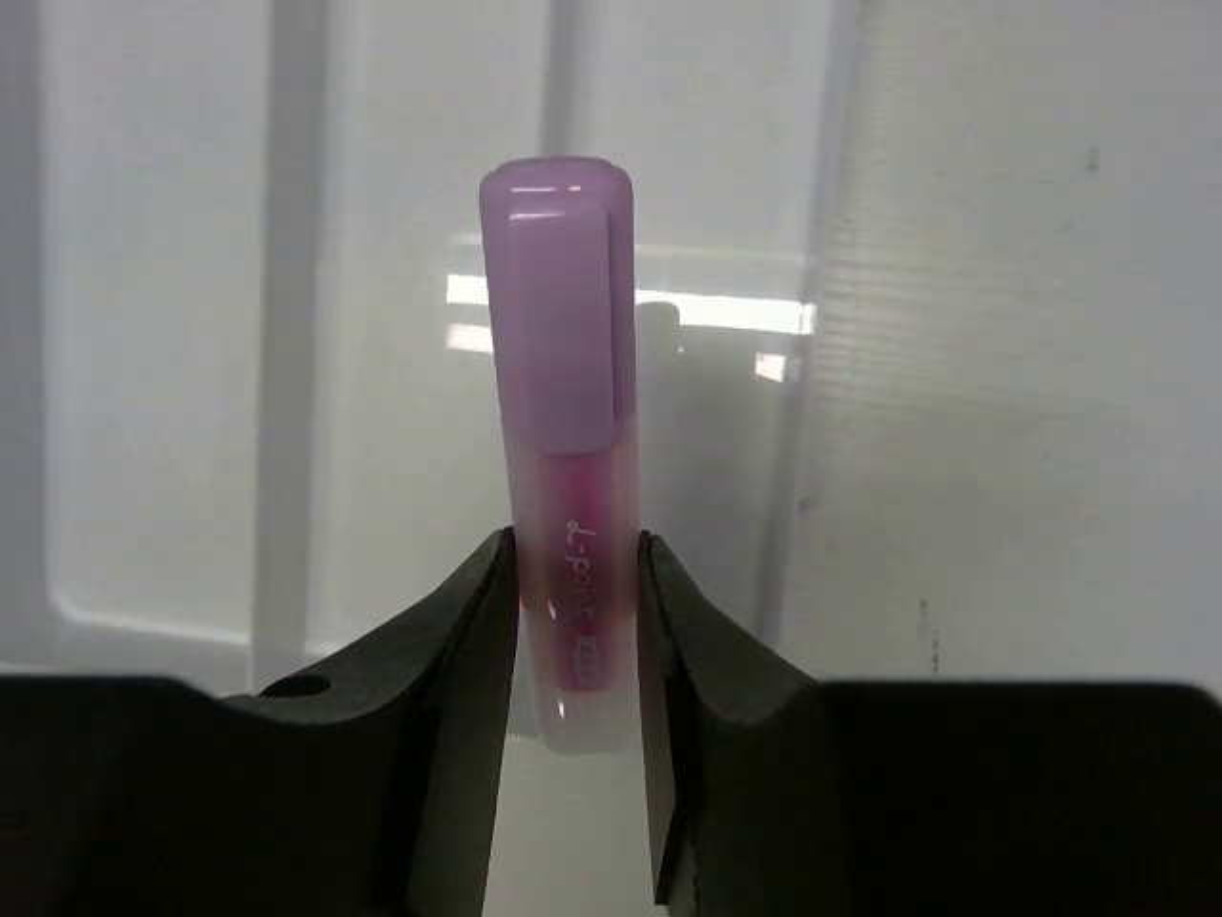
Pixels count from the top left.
Is the purple pen more than 0.9 centimeters wide, edge to edge? Write 1 for yes and 0 for no.
1
